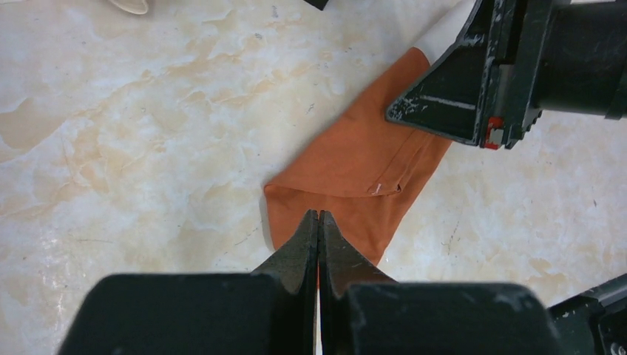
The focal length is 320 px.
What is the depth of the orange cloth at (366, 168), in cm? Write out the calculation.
True size ≈ 9.5 cm
Endpoints: (328, 128), (406, 210)
Apparent size = √((406 - 328)² + (210 - 128)²) = 113 px
Depth = focal length × true size / apparent size = 320 × 9.5 / 113 = 26.9 cm
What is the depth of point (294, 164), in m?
0.24
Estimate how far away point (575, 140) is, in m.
0.35
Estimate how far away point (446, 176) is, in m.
0.29
